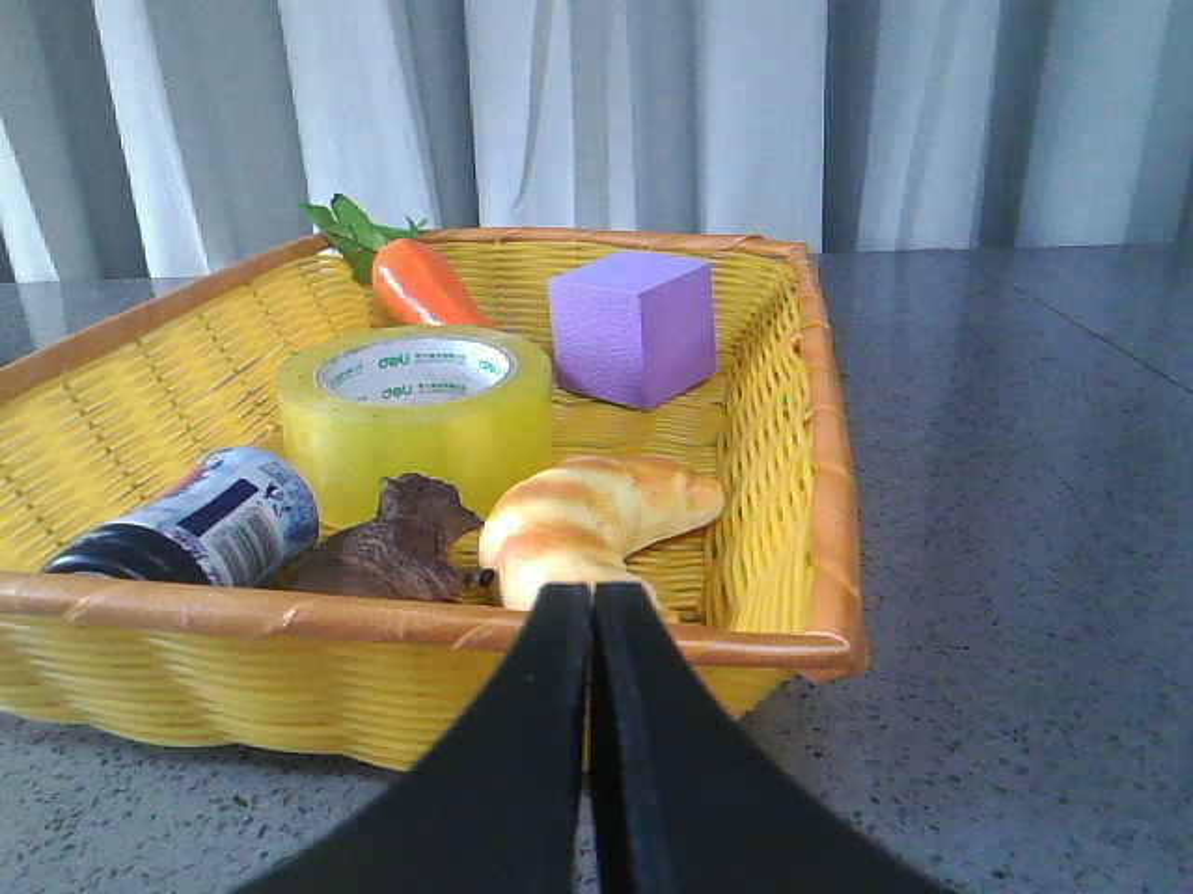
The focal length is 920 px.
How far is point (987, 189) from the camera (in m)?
0.754
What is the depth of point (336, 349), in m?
0.398
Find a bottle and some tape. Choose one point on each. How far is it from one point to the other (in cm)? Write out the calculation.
Bottle: pixel (243, 513), depth ≈ 29.1 cm
Tape: pixel (349, 429), depth ≈ 33.1 cm
Gap in the image plane ≈ 3.5 cm
Depth gap = 33.1 − 29.1 = 4.0 cm
Straight-line distance = √(gap in the image plane² + depth gap²) = √(3.5² + 4.0²) = 5.3 cm
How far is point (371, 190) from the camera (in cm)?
71.9
